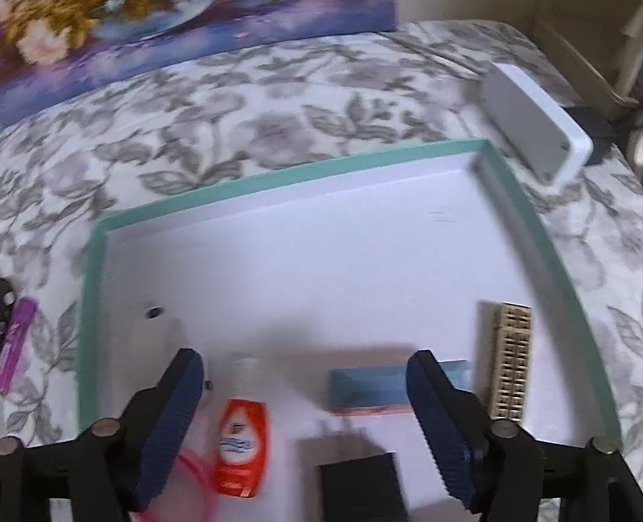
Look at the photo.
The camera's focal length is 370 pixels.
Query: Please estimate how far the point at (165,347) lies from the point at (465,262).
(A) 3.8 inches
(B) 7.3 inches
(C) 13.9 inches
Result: B
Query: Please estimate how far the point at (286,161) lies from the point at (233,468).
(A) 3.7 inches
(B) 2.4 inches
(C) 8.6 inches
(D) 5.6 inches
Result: C
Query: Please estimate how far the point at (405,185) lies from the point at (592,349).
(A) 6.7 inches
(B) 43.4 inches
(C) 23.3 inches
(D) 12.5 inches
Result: A
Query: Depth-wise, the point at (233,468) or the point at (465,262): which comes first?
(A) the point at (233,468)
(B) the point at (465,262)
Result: A
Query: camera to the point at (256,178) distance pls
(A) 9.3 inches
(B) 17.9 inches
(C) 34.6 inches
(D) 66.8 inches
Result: A
